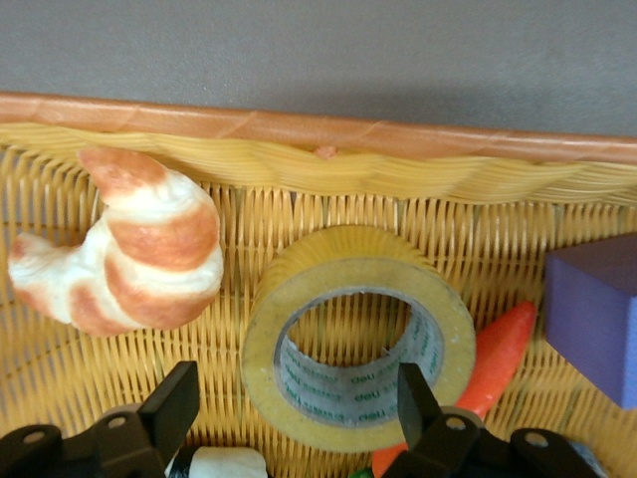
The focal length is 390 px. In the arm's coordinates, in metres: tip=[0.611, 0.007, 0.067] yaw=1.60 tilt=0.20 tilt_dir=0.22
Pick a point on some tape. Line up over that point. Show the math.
Tape: at (334, 408)
Where the gripper would land: (299, 314)
Offset right in the picture ~ 0.018 m
Offset up in the picture ~ -0.041 m
Picture right, in the arm's axes = (cos(yaw), sin(yaw)) = (cos(1.60), sin(1.60)) = (-0.029, 1.000)
Picture up, in the arm's axes = (-sin(yaw), cos(yaw)) = (-1.000, -0.029)
Move = offset right * picture right + offset up * picture up = 0.018 * (-0.029, 1.000) + (-0.041) * (-1.000, -0.029) = (0.040, 0.019) m
New position = tip + move = (0.611, 0.007) + (0.040, 0.019) = (0.651, 0.026) m
Distance to move = sqrt(0.040**2 + 0.019**2) = 0.044 m
Lined up already (within 0.02 m)? 0.044 >= 0.02, so no
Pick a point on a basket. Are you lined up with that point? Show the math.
Basket: at (485, 201)
Where the gripper would land: (299, 314)
Offset right in the picture ~ 0.101 m
Offset up in the picture ~ 0.068 m
Picture right, in the arm's axes = (cos(yaw), sin(yaw)) = (cos(1.60), sin(1.60)) = (-0.029, 1.000)
Picture up, in the arm's axes = (-sin(yaw), cos(yaw)) = (-1.000, -0.029)
Move = offset right * picture right + offset up * picture up = 0.101 * (-0.029, 1.000) + 0.068 * (-1.000, -0.029) = (-0.071, 0.099) m
New position = tip + move = (0.611, 0.007) + (-0.071, 0.099) = (0.540, 0.106) m
Distance to move = sqrt((-0.071)**2 + 0.099**2) = 0.122 m
Lined up (within 0.02 m)? 0.122 >= 0.02, so no
